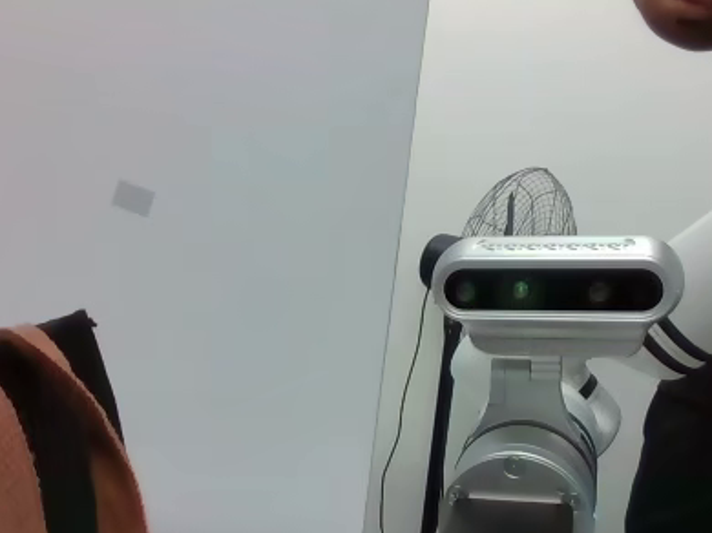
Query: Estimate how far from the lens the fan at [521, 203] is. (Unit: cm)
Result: 258.3 centimeters
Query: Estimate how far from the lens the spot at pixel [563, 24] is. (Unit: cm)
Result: 257.4 centimeters
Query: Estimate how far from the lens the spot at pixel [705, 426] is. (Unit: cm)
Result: 94.5 centimeters
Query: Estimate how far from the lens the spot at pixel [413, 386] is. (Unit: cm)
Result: 273.3 centimeters
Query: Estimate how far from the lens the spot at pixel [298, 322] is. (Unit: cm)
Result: 86.6 centimeters
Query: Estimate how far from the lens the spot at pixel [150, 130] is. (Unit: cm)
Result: 86.5 centimeters
